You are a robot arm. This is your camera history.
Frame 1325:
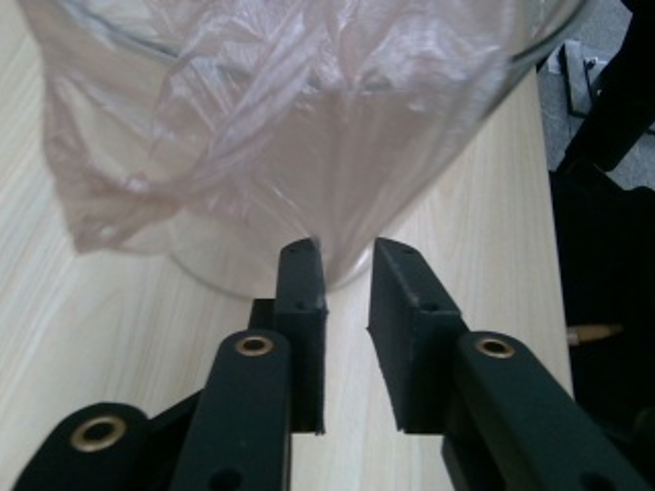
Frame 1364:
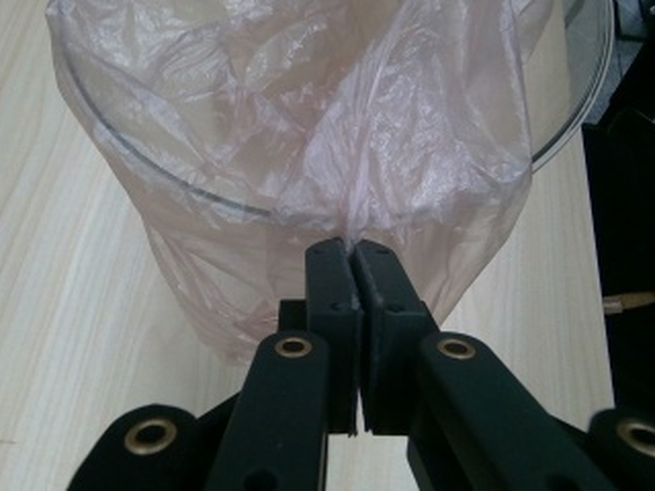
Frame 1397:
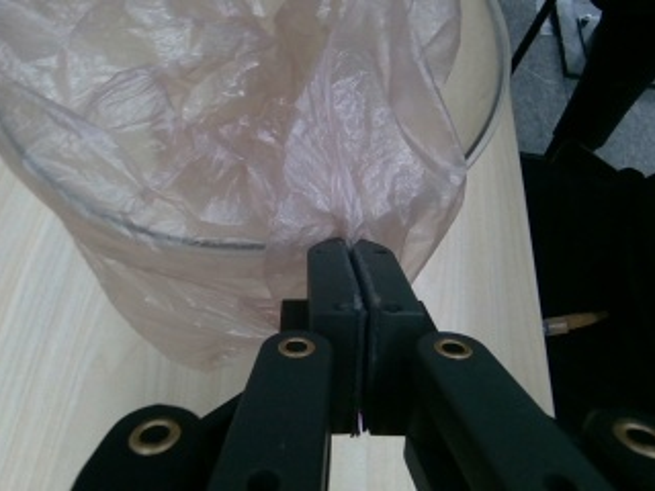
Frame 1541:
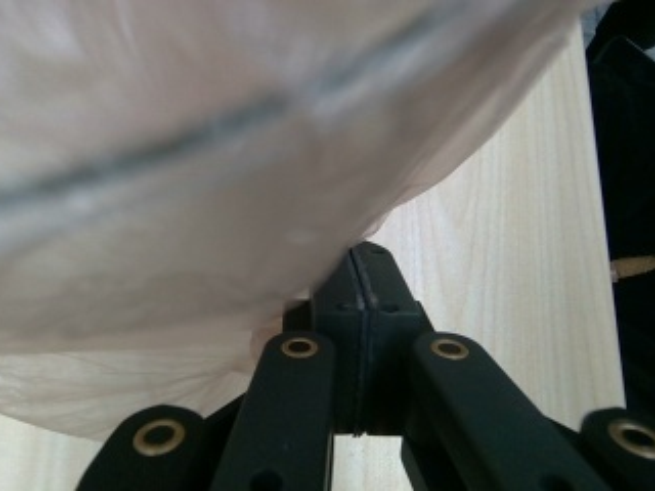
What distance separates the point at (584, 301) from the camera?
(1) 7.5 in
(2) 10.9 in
(1) 7.5 in
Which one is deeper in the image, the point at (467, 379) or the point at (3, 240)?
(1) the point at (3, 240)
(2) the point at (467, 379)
(1) the point at (3, 240)
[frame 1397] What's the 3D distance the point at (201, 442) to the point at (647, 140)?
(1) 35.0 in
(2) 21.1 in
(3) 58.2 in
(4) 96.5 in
(3) 58.2 in
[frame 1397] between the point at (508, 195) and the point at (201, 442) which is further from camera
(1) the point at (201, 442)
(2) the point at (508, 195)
(2) the point at (508, 195)
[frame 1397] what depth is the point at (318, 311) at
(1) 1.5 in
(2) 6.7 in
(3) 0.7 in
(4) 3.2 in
(4) 3.2 in
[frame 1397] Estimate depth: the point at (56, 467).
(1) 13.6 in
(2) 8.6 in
(2) 8.6 in
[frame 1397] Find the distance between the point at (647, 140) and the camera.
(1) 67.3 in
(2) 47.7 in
(2) 47.7 in
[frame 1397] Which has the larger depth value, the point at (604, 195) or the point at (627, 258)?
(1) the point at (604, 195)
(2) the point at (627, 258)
(1) the point at (604, 195)
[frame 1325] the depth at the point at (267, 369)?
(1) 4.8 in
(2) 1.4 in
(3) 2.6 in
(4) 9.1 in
(3) 2.6 in
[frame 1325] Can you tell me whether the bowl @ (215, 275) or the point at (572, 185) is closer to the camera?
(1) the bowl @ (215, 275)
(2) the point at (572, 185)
(1) the bowl @ (215, 275)
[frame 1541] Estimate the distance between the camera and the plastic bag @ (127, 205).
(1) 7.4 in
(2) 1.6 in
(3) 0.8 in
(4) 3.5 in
(1) 7.4 in
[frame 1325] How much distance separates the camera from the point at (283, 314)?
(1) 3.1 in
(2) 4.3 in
(1) 3.1 in
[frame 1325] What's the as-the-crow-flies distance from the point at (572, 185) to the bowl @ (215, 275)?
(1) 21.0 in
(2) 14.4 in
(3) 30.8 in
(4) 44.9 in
(2) 14.4 in
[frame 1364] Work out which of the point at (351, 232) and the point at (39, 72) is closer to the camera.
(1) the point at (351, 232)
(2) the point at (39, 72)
(1) the point at (351, 232)
